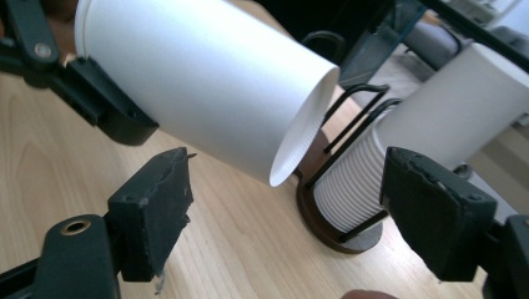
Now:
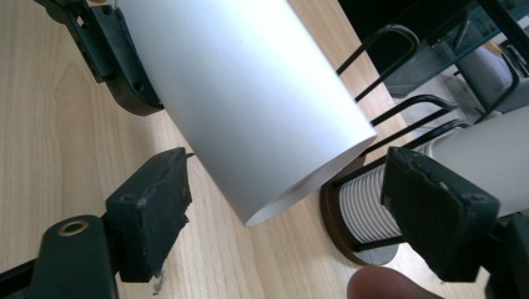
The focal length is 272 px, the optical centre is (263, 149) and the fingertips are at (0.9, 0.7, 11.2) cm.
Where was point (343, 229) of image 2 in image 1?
[325, 225]
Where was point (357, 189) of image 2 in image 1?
[329, 183]
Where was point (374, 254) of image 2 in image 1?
[361, 240]
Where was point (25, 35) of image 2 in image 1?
out of view
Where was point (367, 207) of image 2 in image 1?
[342, 196]
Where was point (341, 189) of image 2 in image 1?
[314, 188]
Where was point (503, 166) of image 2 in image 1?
[433, 129]
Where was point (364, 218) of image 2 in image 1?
[342, 207]
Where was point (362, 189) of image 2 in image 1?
[334, 181]
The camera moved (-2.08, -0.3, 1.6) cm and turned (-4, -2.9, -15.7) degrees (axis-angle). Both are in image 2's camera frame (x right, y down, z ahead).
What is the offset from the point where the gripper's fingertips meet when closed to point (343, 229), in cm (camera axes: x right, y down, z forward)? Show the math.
In image 1: (325, 225)
Lens distortion: small
Without the rotation = (325, 225) rotated by (4, 2.9, 15.7) degrees = (318, 221)
Shift in x = 318 - 343 = -25 px
Pixels from centre = 318 - 263 = 55 px
Depth = (focal length * move right - pixels from centre * move ahead) / shift = (272 * (-2.08) - 55 * 1.6) / (-25) = (-565.76 - 88) / (-25) = -653.76 / (-25) = 26.2 cm
Right of the camera = (x - centre x) * depth / focal length = (343 - 263) * 26.2 / 272 = 7.7 cm
Down from the camera = (y - centre y) * depth / focal length = (229 - 149) * 26.2 / 272 = 7.7 cm
Offset = (right, down, depth) - fingertips = (7.7, 7.7, 26.2) - (0.9, 0.7, 11.2) = (6.8, 7.0, 15.0) cm
Between the fingers? no
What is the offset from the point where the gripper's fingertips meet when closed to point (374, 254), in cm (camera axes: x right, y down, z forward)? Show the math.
In image 1: (361, 240)
Lens distortion: small
Without the rotation = (361, 240) rotated by (4, 2.9, 15.7) degrees = (348, 246)
Shift in x = 348 - 374 = -26 px
Pixels from centre = 348 - 263 = 85 px
Depth = (focal length * move right - pixels from centre * move ahead) / shift = (272 * (-2.08) - 85 * 1.6) / (-26) = (-565.76 - 136) / (-26) = -701.76 / (-26) = 27.0 cm
Right of the camera ≈ 11.1 cm
Down from the camera ≈ 10.6 cm
Offset = (right, down, depth) - fingertips = (11.1, 10.6, 27.0) - (0.9, 0.7, 11.2) = (10.2, 9.9, 15.8) cm
Between the fingers? no
